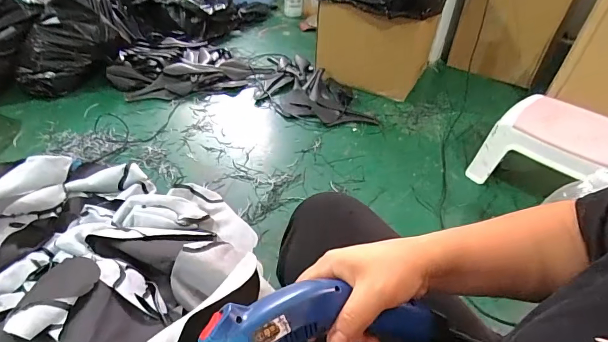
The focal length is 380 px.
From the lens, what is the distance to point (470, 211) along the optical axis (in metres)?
1.062

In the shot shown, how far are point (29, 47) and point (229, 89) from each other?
0.729m

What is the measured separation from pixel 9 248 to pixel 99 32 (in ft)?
2.856

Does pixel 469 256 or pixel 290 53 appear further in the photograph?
pixel 290 53

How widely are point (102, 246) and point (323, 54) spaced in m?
1.210

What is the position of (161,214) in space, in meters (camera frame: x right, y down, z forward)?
(-0.354, 0.108, 0.897)

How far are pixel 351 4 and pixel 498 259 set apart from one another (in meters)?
1.114

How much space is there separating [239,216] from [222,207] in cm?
5.7

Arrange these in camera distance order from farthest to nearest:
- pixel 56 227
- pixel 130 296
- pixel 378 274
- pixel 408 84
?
pixel 408 84 → pixel 56 227 → pixel 130 296 → pixel 378 274

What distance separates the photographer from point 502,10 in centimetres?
144.1

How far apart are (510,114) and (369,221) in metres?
0.742

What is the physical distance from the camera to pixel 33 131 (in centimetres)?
119.1

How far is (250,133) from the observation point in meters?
1.262

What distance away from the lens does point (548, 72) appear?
147.2 centimetres

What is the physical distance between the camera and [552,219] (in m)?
0.369

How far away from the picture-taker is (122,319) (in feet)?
2.018

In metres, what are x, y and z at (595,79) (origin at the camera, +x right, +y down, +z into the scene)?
(0.831, -0.264, 1.198)

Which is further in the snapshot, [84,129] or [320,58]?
[320,58]

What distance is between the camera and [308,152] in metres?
1.210

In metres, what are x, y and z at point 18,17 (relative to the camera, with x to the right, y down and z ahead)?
(-1.003, -0.540, 1.208)

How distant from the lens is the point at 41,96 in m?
1.337

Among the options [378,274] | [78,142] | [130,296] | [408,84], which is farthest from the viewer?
[408,84]

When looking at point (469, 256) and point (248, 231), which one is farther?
point (248, 231)
